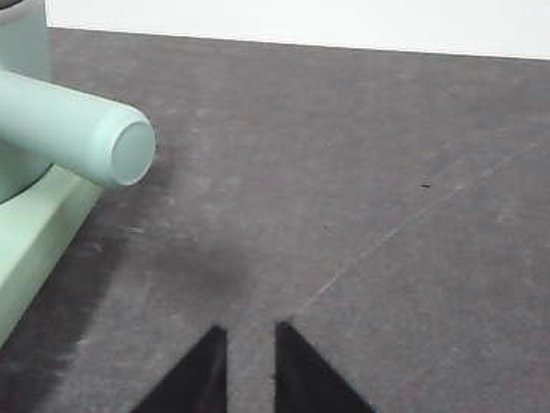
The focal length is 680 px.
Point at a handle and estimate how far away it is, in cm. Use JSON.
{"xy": [97, 137], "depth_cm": 24.0}
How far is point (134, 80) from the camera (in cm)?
61.8
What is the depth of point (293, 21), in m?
0.723
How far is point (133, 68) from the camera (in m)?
0.646
